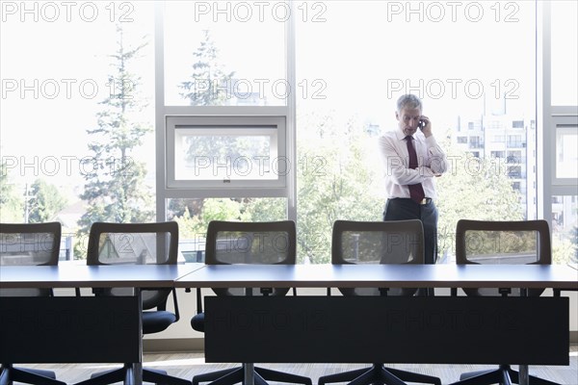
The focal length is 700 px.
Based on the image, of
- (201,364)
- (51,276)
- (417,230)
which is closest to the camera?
(51,276)

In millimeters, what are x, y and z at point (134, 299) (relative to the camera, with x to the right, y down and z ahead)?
(-728, 506, 3320)

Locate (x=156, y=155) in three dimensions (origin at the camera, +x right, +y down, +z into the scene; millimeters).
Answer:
(-1059, -296, 5633)

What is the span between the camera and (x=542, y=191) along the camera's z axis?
18.5ft

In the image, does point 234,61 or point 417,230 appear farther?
point 234,61

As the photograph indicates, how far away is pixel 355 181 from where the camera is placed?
5648 millimetres

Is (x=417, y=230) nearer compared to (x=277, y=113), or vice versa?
(x=417, y=230)

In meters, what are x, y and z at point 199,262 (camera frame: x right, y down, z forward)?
(-0.72, 0.56, 5.69)

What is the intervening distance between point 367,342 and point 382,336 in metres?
0.08

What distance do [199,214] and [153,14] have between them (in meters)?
1.63

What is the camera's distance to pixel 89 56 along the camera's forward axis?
5695mm

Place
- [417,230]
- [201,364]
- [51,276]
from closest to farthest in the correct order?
[51,276] < [417,230] < [201,364]

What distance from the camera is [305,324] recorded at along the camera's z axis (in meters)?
3.27

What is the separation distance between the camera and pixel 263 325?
3.28 m

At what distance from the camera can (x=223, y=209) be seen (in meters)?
5.68

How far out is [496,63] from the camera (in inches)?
222

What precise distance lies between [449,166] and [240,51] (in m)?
1.89

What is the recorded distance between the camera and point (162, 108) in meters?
5.60

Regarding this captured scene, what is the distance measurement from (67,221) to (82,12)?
5.58ft

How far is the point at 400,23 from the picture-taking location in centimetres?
565

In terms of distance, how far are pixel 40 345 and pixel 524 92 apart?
416 cm

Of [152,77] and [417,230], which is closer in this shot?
[417,230]

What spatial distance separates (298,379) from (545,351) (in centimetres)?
148
